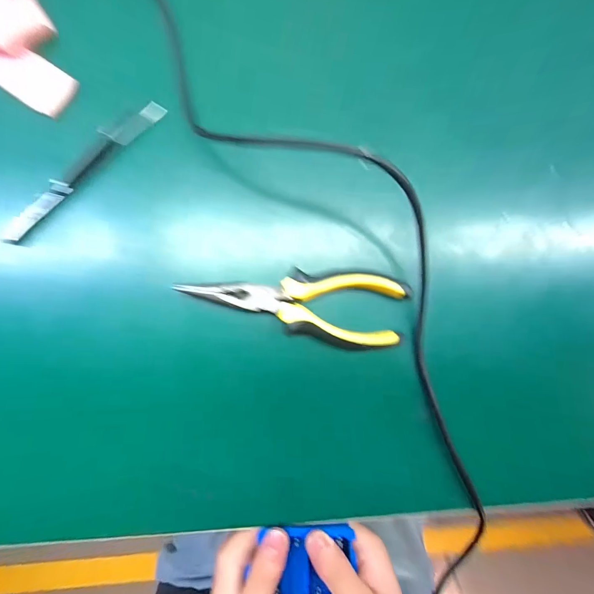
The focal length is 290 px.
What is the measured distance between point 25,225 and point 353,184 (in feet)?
0.813

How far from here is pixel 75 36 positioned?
0.203 metres

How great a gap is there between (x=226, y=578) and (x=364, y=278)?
0.228 m

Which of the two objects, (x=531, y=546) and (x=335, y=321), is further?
(x=531, y=546)

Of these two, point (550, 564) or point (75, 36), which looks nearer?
point (75, 36)

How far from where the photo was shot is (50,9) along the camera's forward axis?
0.200m

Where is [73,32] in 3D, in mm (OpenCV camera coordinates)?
(-151, -179, 203)

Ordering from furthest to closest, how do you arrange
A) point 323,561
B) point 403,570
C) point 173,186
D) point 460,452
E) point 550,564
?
point 550,564
point 460,452
point 403,570
point 173,186
point 323,561

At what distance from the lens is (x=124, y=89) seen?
0.200m

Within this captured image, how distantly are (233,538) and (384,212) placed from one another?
28.8 centimetres

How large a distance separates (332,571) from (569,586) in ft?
3.411

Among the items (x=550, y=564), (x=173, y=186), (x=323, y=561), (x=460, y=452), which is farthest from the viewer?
(x=550, y=564)

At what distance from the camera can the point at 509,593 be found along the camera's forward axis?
2.910ft

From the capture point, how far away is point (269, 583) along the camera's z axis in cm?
18.6

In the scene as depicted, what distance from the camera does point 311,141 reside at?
0.259m

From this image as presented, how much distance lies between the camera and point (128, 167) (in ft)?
0.706

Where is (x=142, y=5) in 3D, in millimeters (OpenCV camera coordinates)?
(-105, -199, 206)

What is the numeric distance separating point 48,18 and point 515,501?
730mm

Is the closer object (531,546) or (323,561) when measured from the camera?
(323,561)

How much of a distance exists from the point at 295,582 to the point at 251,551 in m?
0.051

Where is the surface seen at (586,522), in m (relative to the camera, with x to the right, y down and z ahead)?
(0.518, 0.403, 0.505)

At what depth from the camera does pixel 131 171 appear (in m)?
0.218

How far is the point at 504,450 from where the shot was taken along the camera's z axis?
1.414 ft
